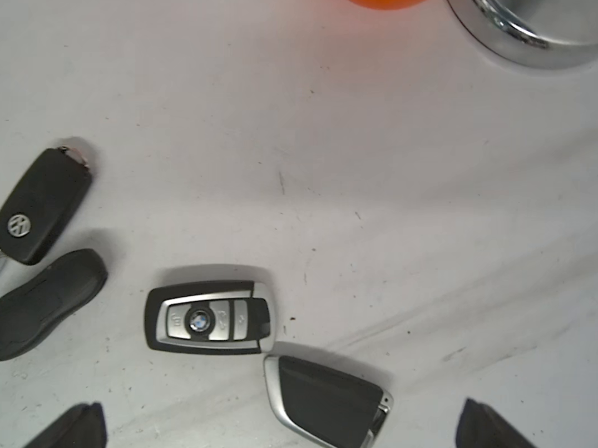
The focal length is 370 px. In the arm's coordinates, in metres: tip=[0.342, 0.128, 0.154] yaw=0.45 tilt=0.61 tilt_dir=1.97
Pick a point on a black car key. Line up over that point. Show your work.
Black car key: pixel (45, 199)
Spot straight below the gripper: (276, 337)
Offset right in the image: about -0.138 m
Offset up in the image: about 0.073 m
Image right, in the arm's axes = (cos(yaw), sin(yaw)) = (cos(0.45), sin(0.45)) = (0.900, 0.435)
Image up, in the arm's axes = (-sin(yaw), cos(yaw)) = (-0.435, 0.900)
Move = offset right * image right + offset up * image up = -0.138 * (0.900, 0.435) + 0.073 * (-0.435, 0.900) = (-0.156, 0.006) m
Target = tip + move = (0.342, 0.128) + (-0.156, 0.006) = (0.186, 0.134) m
Length of the move = sqrt((-0.156)^2 + 0.006^2) = 0.156 m
Lined up to begin with (within 0.02 m)? 0.156 >= 0.02, so no
